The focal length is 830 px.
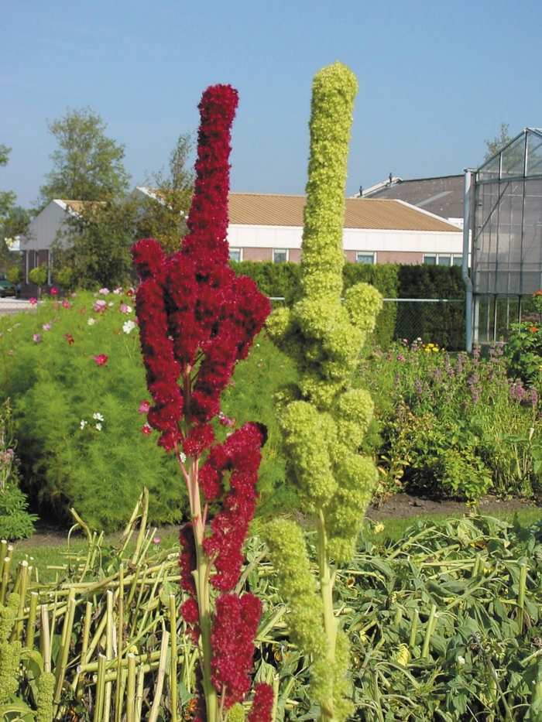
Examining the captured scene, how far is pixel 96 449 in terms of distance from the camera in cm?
588

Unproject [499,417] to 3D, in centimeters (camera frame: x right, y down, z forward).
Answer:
(213, 53, 771)

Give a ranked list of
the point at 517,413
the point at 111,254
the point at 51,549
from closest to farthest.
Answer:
the point at 51,549, the point at 517,413, the point at 111,254

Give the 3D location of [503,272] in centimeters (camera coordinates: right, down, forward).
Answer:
(543, -206, 1927)

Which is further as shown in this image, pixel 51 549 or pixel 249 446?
pixel 51 549

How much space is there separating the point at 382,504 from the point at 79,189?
49518 millimetres

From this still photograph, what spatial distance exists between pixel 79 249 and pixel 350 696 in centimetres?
3005

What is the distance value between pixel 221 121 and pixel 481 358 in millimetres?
9863

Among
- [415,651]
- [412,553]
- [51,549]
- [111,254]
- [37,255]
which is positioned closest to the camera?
[415,651]

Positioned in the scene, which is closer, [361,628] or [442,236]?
[361,628]

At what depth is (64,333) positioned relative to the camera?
6.67 metres

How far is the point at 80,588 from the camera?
2779 mm

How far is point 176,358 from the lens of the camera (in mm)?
1794

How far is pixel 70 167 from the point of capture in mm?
54656

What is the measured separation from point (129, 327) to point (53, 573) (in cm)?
225

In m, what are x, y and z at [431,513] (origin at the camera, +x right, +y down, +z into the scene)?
(1.30, 1.23, 6.68)

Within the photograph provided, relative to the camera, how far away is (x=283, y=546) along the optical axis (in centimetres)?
171

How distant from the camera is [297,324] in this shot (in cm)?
186

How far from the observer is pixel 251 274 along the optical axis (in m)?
22.9

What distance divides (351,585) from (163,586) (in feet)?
2.43

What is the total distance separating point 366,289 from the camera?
1890mm

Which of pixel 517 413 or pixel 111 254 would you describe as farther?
pixel 111 254

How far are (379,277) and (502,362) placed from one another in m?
15.6
